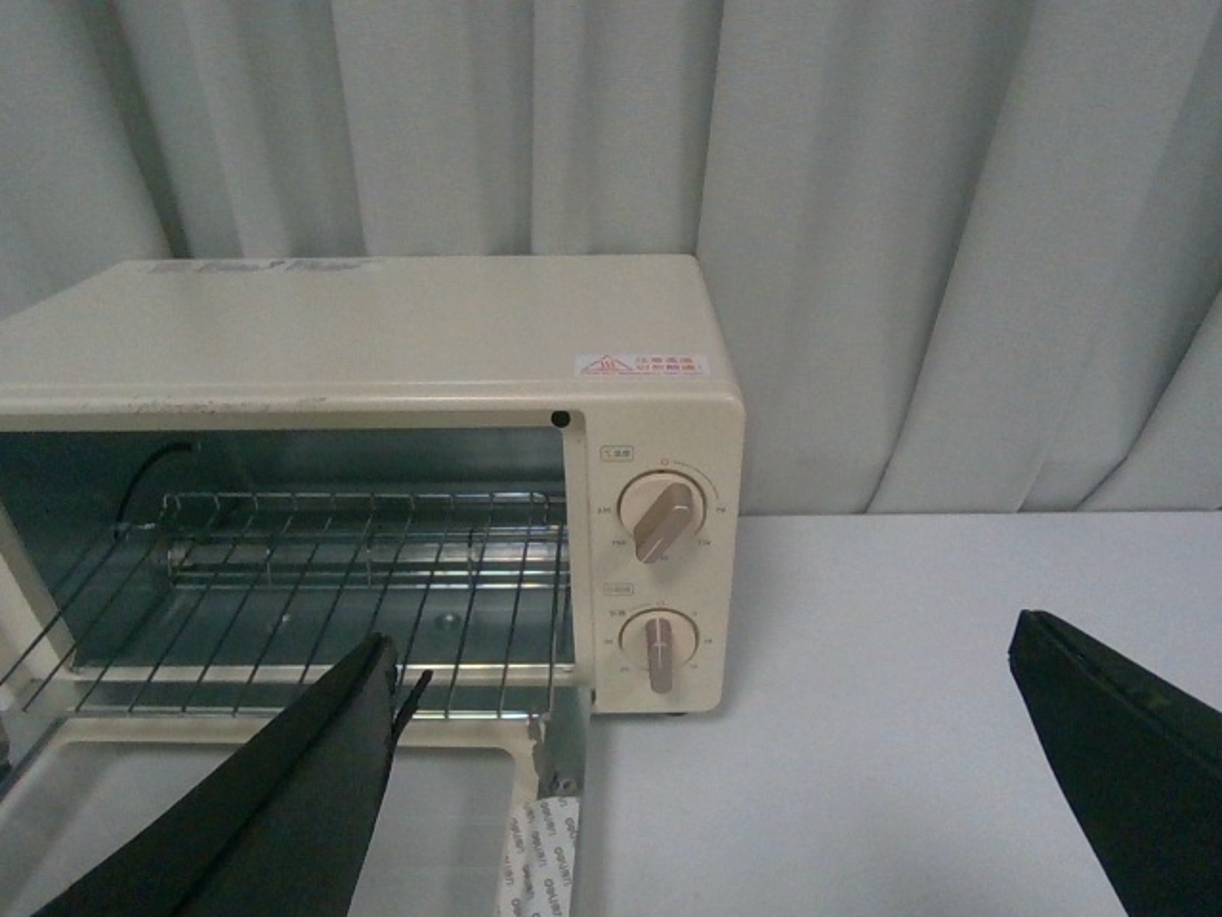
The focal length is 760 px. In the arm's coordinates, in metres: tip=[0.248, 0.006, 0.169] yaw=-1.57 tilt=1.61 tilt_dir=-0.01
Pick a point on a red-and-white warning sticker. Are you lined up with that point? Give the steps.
Red-and-white warning sticker: at (642, 362)
Going straight down, the gripper lands: below the picture
Gap right in the picture ≈ 0.004 m
Gap up in the picture ≈ 0.223 m
Picture right, in the arm's axes = (cos(yaw), sin(yaw)) = (cos(-1.57), sin(-1.57)) = (0.001, -1.000)
Picture up, in the arm's axes = (-sin(yaw), cos(yaw)) = (1.000, 0.001)
Move = gap right × picture right + gap up × picture up = 0.004 × (0.001, -1.000) + 0.223 × (1.000, 0.001) = (0.223, -0.004) m
Target = tip + move = (0.248, 0.006) + (0.223, -0.004) = (0.471, 0.002) m
Length of the move = √(0.223² + (-0.004)²) = 0.223 m
Lined up (within 0.02 m)? 0.223 ≥ 0.02, so no
